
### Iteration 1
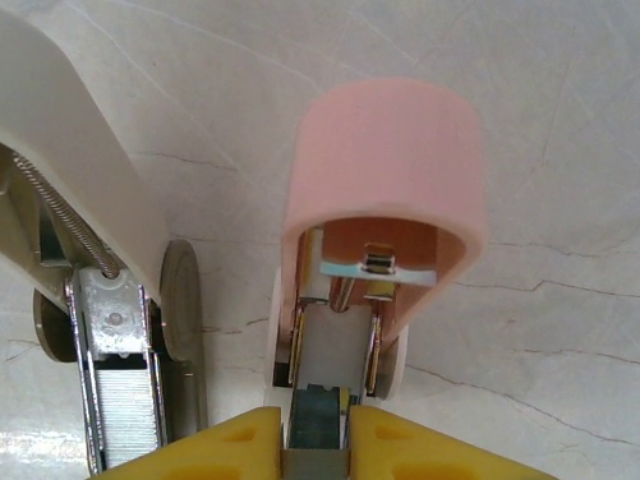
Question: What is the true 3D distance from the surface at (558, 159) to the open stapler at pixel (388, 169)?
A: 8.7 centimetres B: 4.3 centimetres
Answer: A: 8.7 centimetres

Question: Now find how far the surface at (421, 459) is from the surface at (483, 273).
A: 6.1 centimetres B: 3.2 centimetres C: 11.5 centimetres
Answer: A: 6.1 centimetres

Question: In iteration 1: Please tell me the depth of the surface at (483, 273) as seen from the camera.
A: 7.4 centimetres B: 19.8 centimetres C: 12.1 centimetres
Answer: C: 12.1 centimetres

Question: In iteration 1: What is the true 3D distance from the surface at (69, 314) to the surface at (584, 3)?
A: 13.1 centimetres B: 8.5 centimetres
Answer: A: 13.1 centimetres


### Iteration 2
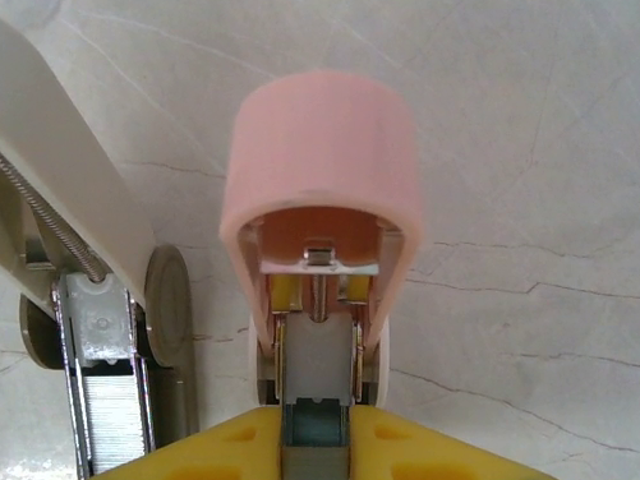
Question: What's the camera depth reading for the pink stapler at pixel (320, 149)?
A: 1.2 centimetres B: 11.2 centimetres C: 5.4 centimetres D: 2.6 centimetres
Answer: C: 5.4 centimetres

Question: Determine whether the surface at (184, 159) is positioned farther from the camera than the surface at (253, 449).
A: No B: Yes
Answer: B: Yes

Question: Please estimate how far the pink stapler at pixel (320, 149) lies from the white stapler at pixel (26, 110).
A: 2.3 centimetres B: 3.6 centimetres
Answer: B: 3.6 centimetres

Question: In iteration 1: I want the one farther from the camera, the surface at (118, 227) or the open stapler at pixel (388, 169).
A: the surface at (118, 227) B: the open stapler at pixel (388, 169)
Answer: A: the surface at (118, 227)

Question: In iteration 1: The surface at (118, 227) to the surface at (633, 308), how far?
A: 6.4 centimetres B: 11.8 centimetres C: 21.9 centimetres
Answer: B: 11.8 centimetres


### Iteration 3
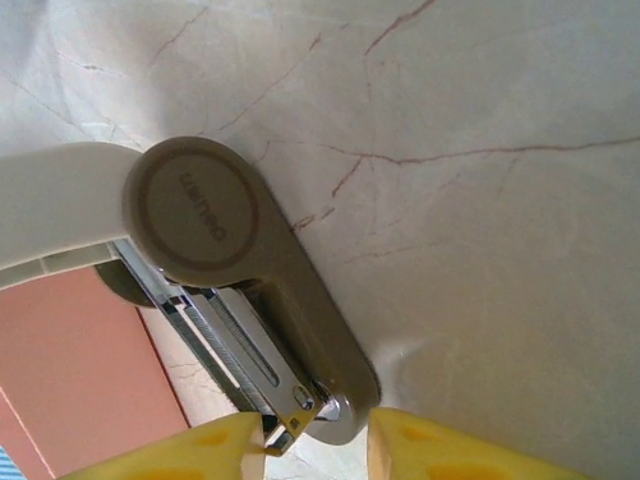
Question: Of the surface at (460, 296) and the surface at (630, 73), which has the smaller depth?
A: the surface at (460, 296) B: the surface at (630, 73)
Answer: B: the surface at (630, 73)

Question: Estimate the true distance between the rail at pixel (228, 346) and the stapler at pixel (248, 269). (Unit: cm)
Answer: 1.4 centimetres

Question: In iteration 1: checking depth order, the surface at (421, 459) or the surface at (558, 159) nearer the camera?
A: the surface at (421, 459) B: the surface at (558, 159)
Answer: A: the surface at (421, 459)

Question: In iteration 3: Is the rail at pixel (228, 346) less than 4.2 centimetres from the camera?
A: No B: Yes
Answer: A: No

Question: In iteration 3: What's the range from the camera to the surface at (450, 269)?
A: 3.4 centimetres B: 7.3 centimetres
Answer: B: 7.3 centimetres

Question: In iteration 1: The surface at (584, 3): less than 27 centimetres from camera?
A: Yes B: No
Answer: A: Yes

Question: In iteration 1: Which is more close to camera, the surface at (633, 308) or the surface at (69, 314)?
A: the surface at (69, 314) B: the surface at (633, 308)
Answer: A: the surface at (69, 314)

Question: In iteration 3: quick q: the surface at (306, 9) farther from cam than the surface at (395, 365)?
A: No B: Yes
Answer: A: No

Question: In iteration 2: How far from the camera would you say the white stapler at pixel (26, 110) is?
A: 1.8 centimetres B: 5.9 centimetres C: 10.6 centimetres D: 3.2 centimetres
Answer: B: 5.9 centimetres

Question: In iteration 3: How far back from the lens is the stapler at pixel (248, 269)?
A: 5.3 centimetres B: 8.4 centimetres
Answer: B: 8.4 centimetres

